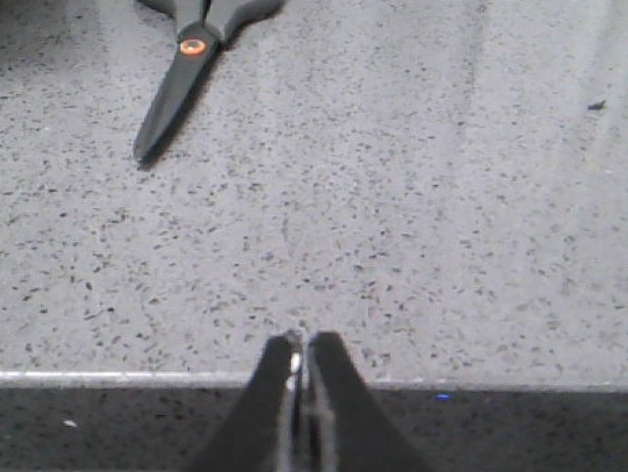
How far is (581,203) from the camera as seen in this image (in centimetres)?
22.1

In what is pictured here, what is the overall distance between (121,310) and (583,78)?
221 mm

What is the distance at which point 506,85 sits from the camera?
11.19 inches

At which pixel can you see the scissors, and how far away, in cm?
(196, 30), 29.9 cm

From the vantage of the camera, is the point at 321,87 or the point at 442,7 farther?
the point at 442,7

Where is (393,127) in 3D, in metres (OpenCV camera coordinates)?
(0.031, -0.042, 0.256)

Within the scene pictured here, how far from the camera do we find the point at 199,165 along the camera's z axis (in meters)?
0.233

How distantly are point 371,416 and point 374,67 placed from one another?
23.0 centimetres

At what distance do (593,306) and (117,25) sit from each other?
0.251 metres

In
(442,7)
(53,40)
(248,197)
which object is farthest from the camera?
(442,7)

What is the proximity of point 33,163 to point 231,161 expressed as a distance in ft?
0.225

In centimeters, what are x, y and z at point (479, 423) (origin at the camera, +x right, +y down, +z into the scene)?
(4.1, 4.6, 17.0)

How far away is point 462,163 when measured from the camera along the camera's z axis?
237 mm

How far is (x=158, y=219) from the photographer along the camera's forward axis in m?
0.209

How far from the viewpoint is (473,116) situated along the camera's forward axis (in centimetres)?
26.3

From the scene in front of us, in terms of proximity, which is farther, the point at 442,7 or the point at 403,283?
the point at 442,7

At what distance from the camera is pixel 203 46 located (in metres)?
0.285

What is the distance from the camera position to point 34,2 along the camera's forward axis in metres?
0.338
